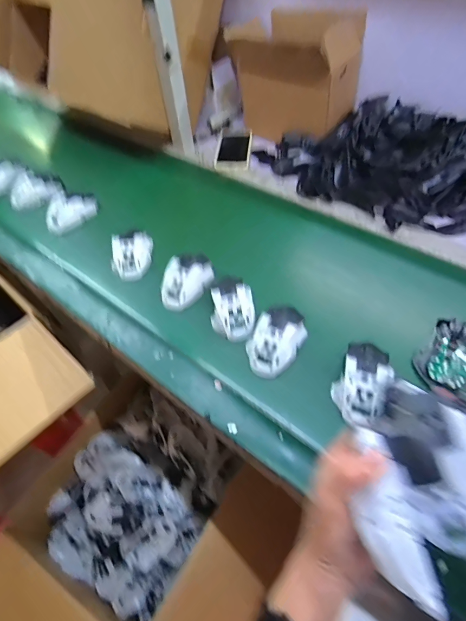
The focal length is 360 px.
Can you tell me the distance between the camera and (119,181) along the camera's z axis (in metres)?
0.87

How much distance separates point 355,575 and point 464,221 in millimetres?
618

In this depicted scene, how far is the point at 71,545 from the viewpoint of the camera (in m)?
0.77

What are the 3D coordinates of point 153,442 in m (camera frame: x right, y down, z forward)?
(-0.178, 0.296, 0.803)

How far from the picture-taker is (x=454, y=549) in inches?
9.97

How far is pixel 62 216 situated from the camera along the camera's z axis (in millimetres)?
721

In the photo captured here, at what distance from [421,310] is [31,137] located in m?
1.39

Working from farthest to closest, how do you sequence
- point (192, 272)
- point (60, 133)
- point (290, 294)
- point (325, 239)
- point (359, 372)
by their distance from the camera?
1. point (60, 133)
2. point (290, 294)
3. point (325, 239)
4. point (192, 272)
5. point (359, 372)

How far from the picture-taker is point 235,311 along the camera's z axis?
533 millimetres

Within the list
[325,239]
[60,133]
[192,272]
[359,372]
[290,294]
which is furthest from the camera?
[60,133]

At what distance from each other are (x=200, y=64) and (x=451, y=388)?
34.16 inches

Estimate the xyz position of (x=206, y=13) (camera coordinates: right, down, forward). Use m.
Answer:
(-0.059, -0.658, 0.793)

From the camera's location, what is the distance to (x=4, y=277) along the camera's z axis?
2.470ft

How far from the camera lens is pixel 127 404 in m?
0.91

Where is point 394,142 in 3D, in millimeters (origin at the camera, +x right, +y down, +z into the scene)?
(331, -343, 732)

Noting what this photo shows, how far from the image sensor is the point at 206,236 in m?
0.77

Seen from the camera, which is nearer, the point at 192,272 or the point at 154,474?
the point at 192,272

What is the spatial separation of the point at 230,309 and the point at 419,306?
1.070 ft

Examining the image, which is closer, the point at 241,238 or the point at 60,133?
the point at 241,238

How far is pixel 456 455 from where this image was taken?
0.24m

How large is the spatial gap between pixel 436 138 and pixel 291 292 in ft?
1.31

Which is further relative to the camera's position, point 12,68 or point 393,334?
point 12,68

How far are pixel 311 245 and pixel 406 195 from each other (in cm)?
19.7
